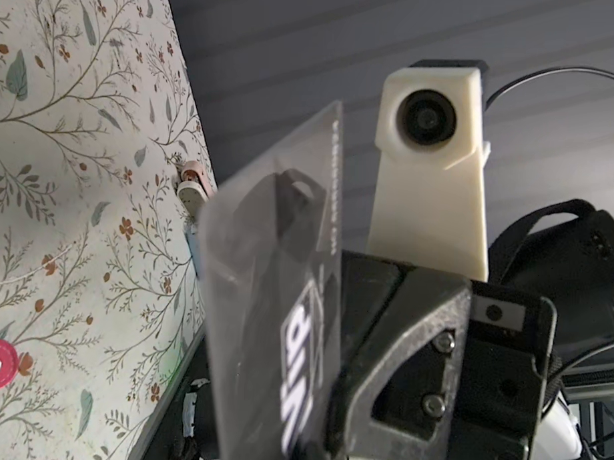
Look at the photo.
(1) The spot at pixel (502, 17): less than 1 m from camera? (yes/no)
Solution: Yes.
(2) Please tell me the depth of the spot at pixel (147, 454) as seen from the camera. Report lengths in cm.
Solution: 33.8 cm.
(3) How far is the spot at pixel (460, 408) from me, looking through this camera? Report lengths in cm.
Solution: 18.2 cm.
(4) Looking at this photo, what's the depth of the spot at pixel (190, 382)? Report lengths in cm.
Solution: 41.8 cm.
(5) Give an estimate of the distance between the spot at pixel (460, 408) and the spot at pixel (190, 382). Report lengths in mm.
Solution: 299 mm.
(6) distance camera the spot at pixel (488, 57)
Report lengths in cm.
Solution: 58.5 cm.
